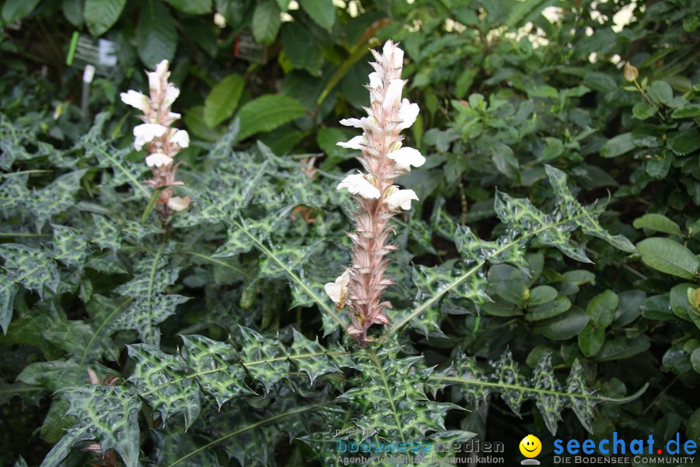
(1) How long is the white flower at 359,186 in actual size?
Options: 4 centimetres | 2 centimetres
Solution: 4 centimetres
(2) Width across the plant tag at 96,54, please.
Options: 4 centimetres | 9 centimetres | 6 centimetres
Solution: 9 centimetres
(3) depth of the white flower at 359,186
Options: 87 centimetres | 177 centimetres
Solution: 87 centimetres
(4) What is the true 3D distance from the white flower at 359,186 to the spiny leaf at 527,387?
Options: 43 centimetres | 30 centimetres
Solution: 30 centimetres
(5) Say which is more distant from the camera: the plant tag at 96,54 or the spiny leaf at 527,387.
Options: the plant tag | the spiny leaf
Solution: the plant tag
